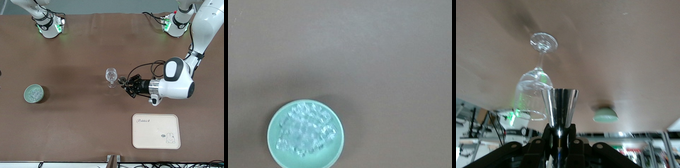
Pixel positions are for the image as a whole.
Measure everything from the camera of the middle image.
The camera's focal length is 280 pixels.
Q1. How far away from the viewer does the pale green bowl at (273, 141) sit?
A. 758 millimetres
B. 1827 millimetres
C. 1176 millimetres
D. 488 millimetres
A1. D.

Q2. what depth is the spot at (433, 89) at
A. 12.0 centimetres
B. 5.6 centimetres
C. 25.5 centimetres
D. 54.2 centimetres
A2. D.

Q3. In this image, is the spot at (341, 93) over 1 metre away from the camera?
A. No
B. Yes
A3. A.

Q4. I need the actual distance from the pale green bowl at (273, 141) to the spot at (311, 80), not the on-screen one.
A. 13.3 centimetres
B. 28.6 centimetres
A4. A.

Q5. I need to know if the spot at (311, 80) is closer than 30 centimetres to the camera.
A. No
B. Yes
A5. A.

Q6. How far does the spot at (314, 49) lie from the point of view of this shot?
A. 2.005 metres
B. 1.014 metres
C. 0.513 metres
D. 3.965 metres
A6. C.

